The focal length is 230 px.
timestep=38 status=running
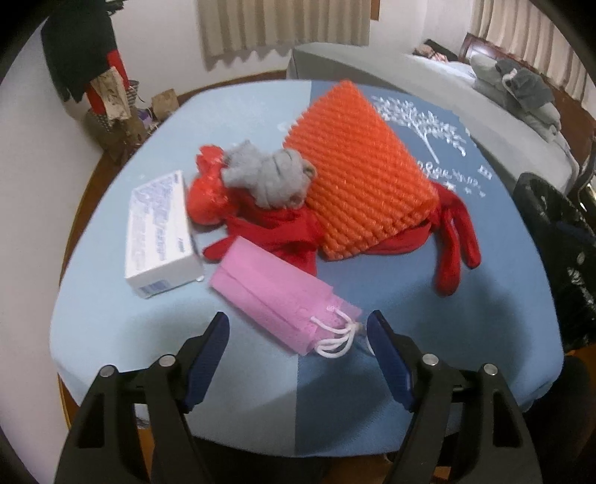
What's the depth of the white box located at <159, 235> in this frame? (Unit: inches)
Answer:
5.7
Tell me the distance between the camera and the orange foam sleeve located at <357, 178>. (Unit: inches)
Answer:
6.1
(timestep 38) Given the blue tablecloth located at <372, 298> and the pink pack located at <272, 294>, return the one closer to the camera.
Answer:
pink pack
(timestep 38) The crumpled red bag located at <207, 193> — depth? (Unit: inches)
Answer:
6.3
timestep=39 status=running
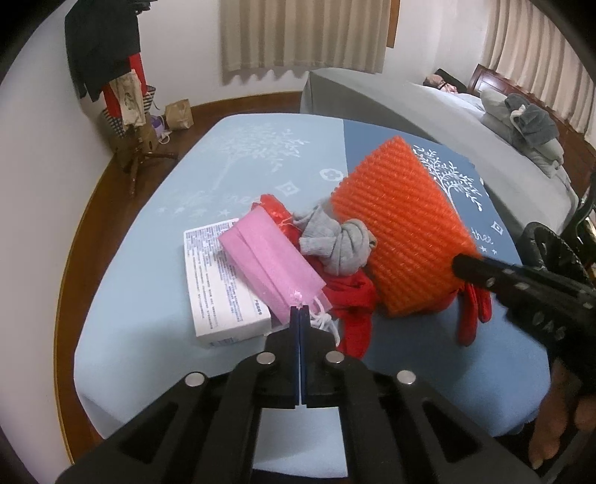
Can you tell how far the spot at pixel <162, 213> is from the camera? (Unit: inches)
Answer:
10.0
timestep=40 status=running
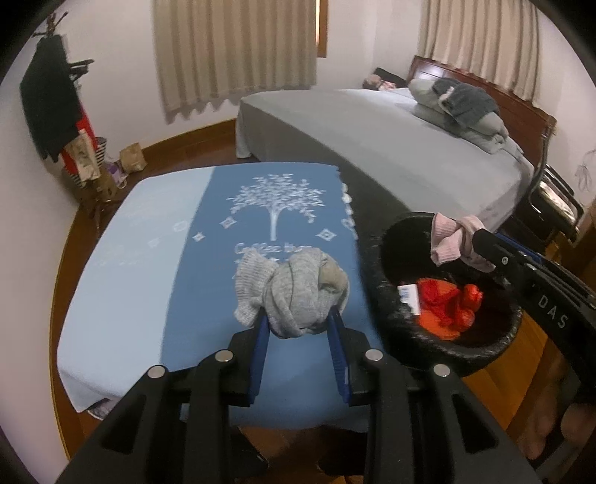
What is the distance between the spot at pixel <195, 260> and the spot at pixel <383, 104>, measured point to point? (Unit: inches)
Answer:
70.9
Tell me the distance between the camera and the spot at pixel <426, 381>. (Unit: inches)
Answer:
2.4
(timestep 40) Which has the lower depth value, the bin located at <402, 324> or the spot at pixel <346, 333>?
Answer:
spot at pixel <346, 333>
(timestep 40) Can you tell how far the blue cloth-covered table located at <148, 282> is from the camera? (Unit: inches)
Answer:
13.2
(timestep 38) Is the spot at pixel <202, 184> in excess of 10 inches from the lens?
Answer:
no
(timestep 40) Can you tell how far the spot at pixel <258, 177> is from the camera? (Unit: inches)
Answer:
20.9
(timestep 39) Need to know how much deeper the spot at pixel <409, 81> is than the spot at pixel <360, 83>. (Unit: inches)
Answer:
36.4
